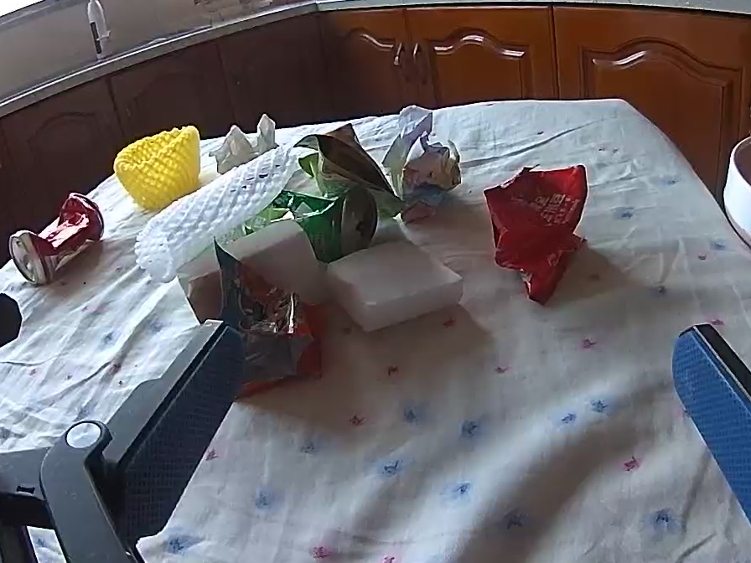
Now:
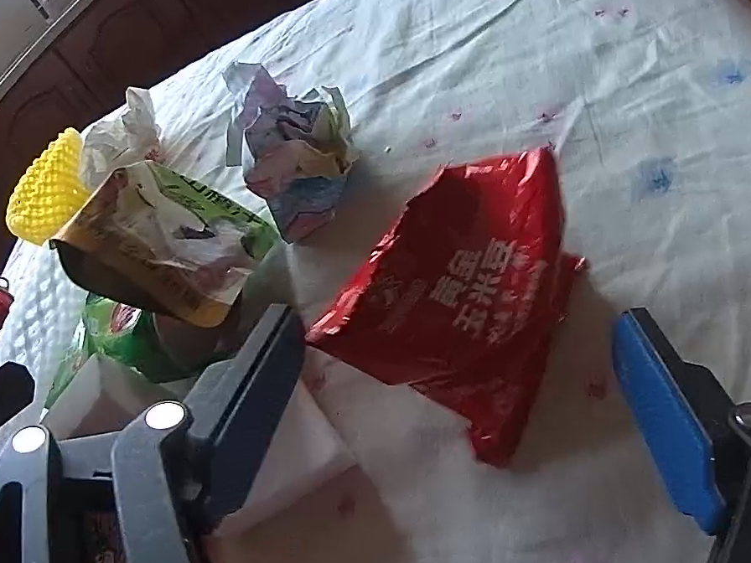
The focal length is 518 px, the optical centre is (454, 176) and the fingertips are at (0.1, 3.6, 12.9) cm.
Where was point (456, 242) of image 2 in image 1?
[537, 193]
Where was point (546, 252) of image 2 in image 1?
[579, 200]
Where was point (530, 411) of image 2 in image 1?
[559, 282]
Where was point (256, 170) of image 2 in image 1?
[413, 162]
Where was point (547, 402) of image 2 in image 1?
[568, 279]
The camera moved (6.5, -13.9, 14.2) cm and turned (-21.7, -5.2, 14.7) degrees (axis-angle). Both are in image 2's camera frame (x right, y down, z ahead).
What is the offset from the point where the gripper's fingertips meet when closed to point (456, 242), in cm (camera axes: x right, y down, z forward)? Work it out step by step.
Match in image 1: (537, 193)
Lens distortion: small
Corrected for the turn = (537, 193) rotated by (21.7, 5.2, -14.7) degrees = (569, -41)
Disparity in y = -41 - 242 = -283 px
Pixels from centre = -41 - 176 = -217 px
Depth = (focal length * move down - pixels from centre * move ahead) / disparity = (518 * (-13.9) - (-217) * 14.2) / (-283) = (-7200.2 - (-3081.4)) / (-283) = -4118.8 / (-283) = 14.6 cm
Right of the camera = (x - centre x) * depth / focal length = (456 - 454) * 14.6 / 518 = 0.1 cm
Down from the camera = (y - centre y) * depth / focal length = (242 - 176) * 14.6 / 518 = 1.9 cm
Offset = (right, down, depth) - fingertips = (0.1, 1.9, 14.6) - (0.1, 3.6, 12.9) = (0.0, -1.7, 1.7) cm
Would the fingertips close on that exact spot? no
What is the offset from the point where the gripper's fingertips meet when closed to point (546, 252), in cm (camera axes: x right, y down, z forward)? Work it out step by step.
Match in image 1: (579, 200)
Lens distortion: small
Corrected for the turn = (579, 200) rotated by (21.7, 5.2, -14.7) degrees = (616, -47)
Disparity in y = -47 - 252 = -299 px
Pixels from centre = -47 - 176 = -223 px
Depth = (focal length * move down - pixels from centre * move ahead) / disparity = (518 * (-13.9) - (-223) * 14.2) / (-299) = (-7200.2 - (-3166.6)) / (-299) = -4033.6 / (-299) = 13.5 cm
Right of the camera = (x - centre x) * depth / focal length = (546 - 454) * 13.5 / 518 = 2.4 cm
Down from the camera = (y - centre y) * depth / focal length = (252 - 176) * 13.5 / 518 = 2.0 cm
Offset = (right, down, depth) - fingertips = (2.4, 2.0, 13.5) - (0.1, 3.6, 12.9) = (2.3, -1.6, 0.6) cm
Would the fingertips close on that exact spot? maybe
